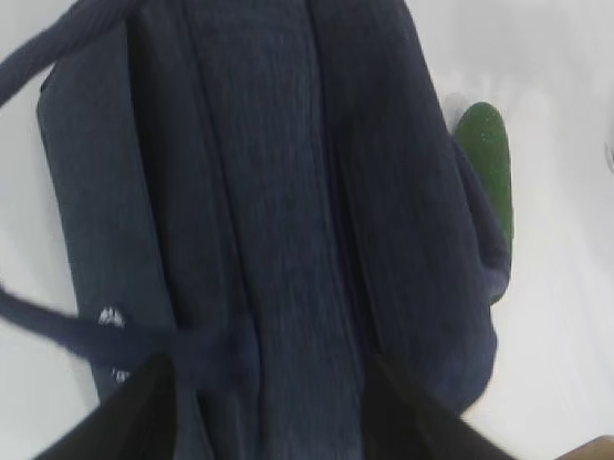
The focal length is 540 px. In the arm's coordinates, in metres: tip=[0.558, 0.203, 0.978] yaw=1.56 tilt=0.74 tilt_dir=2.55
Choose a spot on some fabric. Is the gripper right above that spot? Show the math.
Fabric: at (271, 198)
Spot straight below the gripper: (96, 386)
Offset right in the image ~ 0.014 m
Offset up in the image ~ 0.059 m
Image right, in the arm's axes = (cos(yaw), sin(yaw)) = (cos(1.56), sin(1.56)) = (0.011, 1.000)
Image up, in the arm's axes = (-sin(yaw), cos(yaw)) = (-1.000, 0.011)
Move = offset right * image right + offset up * image up = 0.014 * (0.011, 1.000) + 0.059 * (-1.000, 0.011) = (-0.059, 0.015) m
Goal = tip + move = (0.558, 0.203) + (-0.059, 0.015) = (0.499, 0.218) m
Length of the move = sqrt((-0.059)**2 + 0.015**2) = 0.061 m
Lined up (within 0.02 m)? 0.061 >= 0.02, so no
